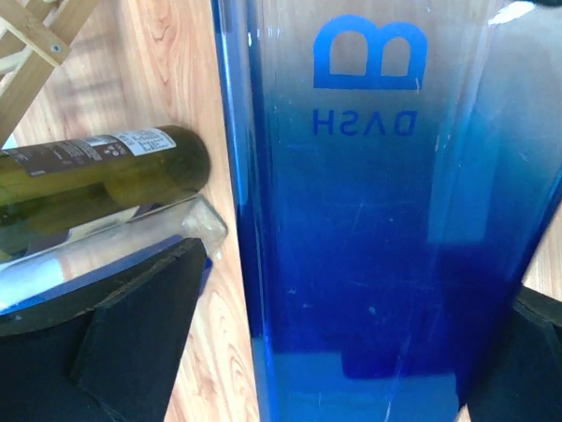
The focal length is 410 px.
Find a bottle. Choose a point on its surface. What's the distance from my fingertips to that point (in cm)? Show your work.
Where the fingertips would meet: pixel (319, 252), depth ≈ 14.9 cm
Bottle: pixel (18, 201), depth ≈ 25.5 cm
Forward = object depth - fingertip depth = 25.5 - 14.9 = 10.6 cm
Right of the fingertips ≈ -19.3 cm
Down from the fingertips ≈ -1.8 cm
Straight-line distance = √(forward² + right² + down²) = √(10.6² + (-19.3)² + (-1.8)²) = 22.1 cm
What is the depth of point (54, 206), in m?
0.27
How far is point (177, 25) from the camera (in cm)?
37.3
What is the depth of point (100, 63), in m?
0.44
